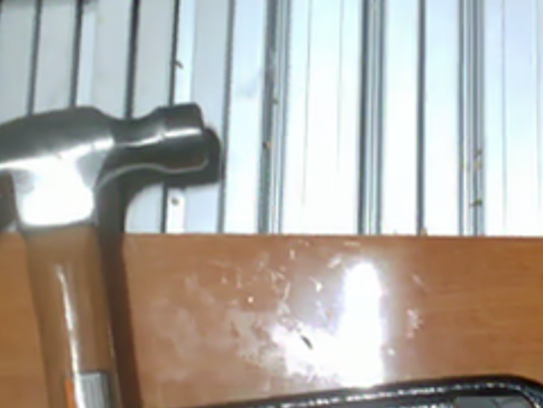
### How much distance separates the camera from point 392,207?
About 45.8 centimetres

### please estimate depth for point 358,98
About 47.0 centimetres

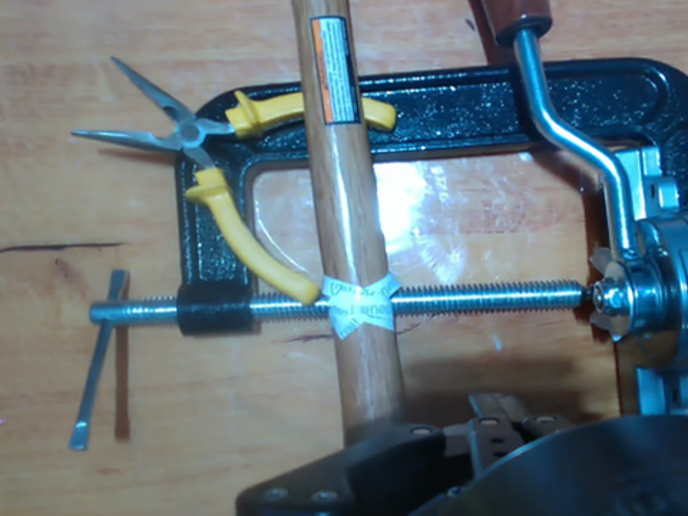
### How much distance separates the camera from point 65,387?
About 37.7 centimetres

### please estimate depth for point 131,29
About 37.9 centimetres

